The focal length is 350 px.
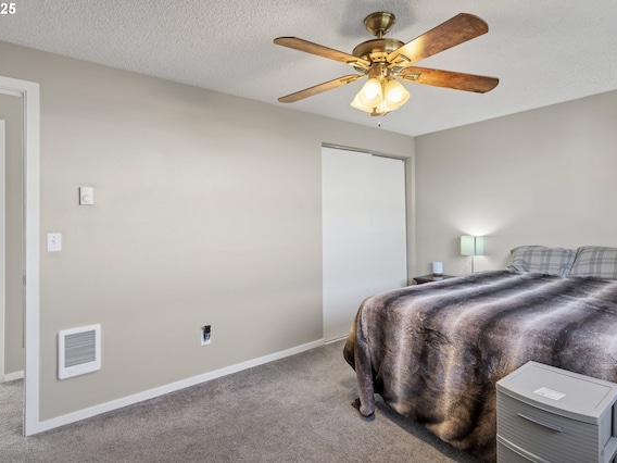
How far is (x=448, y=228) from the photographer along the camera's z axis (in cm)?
440

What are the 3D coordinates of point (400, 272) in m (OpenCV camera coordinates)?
(1.22, 0.54, 4.66)

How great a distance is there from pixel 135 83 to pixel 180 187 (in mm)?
812

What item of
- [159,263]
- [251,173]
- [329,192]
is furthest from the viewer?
[329,192]

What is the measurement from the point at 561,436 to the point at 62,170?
298 cm

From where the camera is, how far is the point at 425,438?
2.08 metres

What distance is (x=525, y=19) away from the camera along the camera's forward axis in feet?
6.32

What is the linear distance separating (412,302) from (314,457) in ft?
3.44

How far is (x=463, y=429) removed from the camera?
1.82 m

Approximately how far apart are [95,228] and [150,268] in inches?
18.4

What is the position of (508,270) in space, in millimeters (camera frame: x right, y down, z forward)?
(1951, 375, 3384)

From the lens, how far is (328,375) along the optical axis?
117 inches

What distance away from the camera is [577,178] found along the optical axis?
131 inches

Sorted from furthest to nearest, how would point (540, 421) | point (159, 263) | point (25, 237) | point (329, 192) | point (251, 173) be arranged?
point (329, 192), point (251, 173), point (159, 263), point (25, 237), point (540, 421)

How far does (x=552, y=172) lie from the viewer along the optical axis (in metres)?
3.49

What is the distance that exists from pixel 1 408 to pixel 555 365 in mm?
3463

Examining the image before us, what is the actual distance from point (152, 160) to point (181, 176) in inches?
9.5

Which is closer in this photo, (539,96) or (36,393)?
(36,393)

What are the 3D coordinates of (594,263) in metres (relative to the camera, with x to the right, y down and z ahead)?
(2.45, 0.27, 2.97)

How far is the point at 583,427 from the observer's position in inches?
47.3

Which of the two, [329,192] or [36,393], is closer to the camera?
[36,393]

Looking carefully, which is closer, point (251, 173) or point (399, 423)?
point (399, 423)

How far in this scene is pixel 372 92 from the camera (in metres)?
1.81
